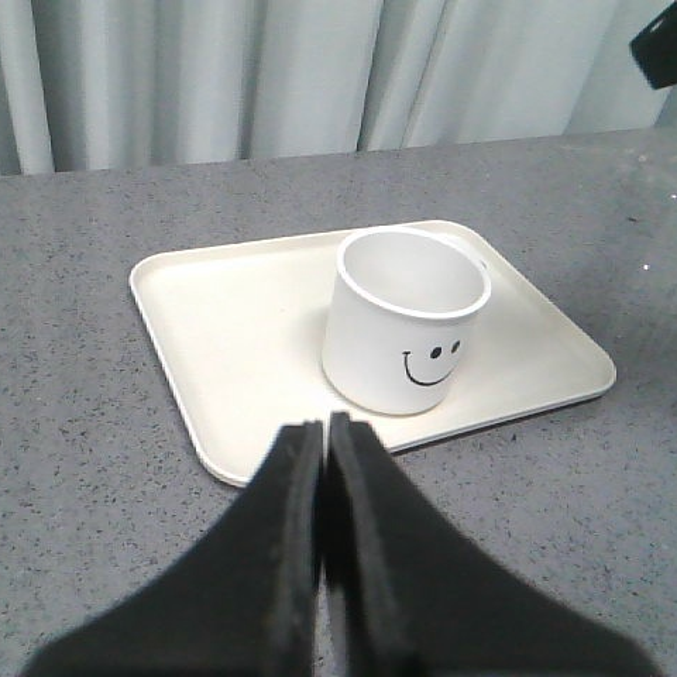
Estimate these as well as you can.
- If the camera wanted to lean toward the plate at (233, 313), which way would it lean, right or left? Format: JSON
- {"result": "left"}
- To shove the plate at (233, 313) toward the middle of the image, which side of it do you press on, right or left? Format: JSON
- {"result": "left"}
